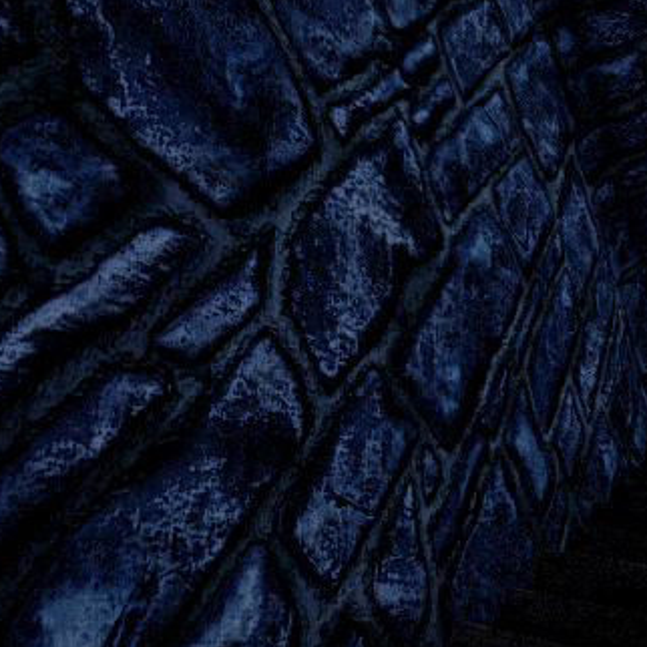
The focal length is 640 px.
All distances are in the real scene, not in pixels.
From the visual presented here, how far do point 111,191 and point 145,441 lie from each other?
0.58m

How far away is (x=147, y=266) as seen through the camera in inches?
60.1

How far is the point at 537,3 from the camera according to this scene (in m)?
4.29

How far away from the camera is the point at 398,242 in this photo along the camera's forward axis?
2499 mm

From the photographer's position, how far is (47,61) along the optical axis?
131 cm

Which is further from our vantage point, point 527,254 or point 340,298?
point 527,254

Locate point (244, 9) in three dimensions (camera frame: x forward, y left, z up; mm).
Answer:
(1841, 245, 974)

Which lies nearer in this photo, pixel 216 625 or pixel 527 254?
pixel 216 625

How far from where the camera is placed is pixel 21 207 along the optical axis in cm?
127

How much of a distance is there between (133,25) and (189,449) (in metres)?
1.07

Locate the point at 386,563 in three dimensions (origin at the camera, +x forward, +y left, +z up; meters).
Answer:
(2.28, -0.19, -0.75)

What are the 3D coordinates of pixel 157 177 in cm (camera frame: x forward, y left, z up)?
(156, 42, 37)

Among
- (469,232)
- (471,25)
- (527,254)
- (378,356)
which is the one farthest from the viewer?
(527,254)

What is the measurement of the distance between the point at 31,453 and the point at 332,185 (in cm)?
129

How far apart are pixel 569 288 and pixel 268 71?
2835 millimetres

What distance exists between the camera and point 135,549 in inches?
58.6

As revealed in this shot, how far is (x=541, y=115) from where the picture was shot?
4080 millimetres

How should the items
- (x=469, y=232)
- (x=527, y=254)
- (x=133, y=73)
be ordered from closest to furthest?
1. (x=133, y=73)
2. (x=469, y=232)
3. (x=527, y=254)

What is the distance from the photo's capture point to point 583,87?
184 inches

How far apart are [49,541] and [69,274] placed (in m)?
0.53

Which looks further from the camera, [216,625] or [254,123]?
[254,123]

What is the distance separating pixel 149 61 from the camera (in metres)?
1.54

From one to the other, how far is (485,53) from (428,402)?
2024 millimetres
